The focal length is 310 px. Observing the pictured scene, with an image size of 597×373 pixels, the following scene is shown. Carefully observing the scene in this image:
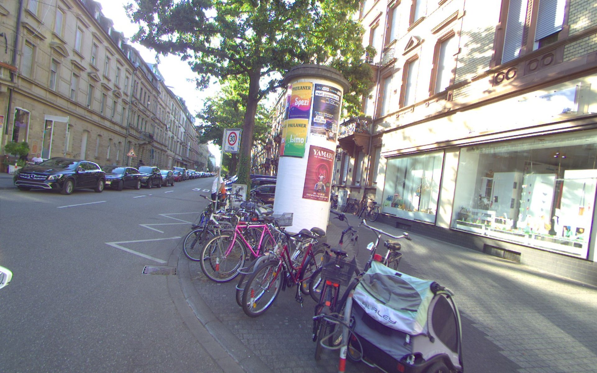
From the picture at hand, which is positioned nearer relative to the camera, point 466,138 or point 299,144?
point 299,144

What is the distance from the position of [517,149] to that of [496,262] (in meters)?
3.39

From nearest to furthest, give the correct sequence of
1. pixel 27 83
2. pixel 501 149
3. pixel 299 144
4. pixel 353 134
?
pixel 299 144 < pixel 501 149 < pixel 353 134 < pixel 27 83

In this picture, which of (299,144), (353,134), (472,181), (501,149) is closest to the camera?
(299,144)

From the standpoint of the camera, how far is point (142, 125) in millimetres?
43053

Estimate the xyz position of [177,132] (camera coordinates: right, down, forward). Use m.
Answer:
(-27.97, -13.80, 70.32)

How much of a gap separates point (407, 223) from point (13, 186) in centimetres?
1687

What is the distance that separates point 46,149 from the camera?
2176cm

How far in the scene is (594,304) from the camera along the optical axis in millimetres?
5053

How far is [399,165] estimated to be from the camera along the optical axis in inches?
600

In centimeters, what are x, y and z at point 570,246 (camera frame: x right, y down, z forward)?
(640, 116, 726)

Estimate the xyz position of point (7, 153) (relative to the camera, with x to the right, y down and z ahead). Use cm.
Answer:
(-1625, -221, 1707)

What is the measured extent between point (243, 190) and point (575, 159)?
1151 cm

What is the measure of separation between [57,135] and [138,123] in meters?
19.8

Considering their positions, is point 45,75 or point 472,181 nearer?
point 472,181

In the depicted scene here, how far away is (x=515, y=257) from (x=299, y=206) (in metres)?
5.97

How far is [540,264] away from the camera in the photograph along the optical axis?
7416 mm

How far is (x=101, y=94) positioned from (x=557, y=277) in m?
34.5

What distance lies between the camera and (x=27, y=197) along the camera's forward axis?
1098cm

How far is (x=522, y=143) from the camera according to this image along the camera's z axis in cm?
932

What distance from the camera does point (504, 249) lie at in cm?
844

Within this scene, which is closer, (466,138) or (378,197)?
(466,138)

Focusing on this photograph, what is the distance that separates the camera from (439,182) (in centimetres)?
1208
